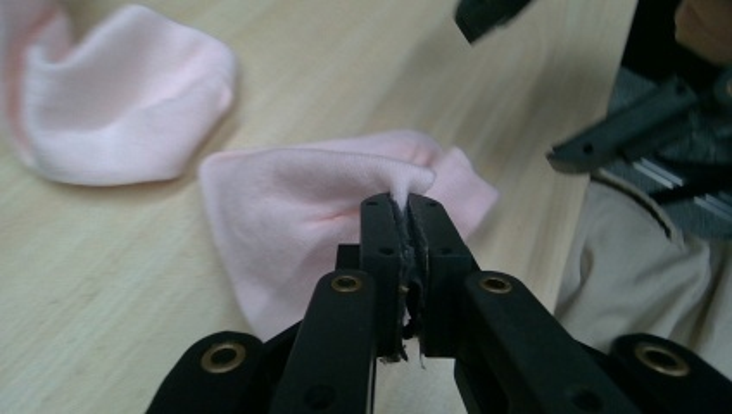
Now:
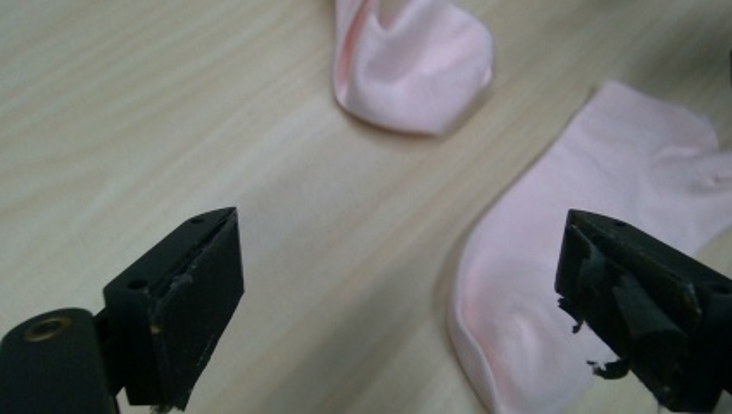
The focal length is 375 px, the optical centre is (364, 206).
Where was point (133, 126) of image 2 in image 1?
out of view
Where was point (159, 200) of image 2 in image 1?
out of view
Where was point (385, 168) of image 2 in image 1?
[104, 236]
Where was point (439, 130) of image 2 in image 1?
[167, 172]
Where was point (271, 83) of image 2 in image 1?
out of view
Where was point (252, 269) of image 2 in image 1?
out of view
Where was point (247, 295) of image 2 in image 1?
out of view
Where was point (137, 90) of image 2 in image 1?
out of view
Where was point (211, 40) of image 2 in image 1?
out of view
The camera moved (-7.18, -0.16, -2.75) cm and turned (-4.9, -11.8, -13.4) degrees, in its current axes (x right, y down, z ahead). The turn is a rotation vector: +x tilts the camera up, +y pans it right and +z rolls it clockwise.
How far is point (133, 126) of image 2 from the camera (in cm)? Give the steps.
Same point in image 1: out of view, so can't triangulate
Estimated depth ≈ 17.1 cm
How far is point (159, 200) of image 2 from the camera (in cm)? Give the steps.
Same point in image 1: out of view, so can't triangulate
Estimated depth ≈ 15.9 cm
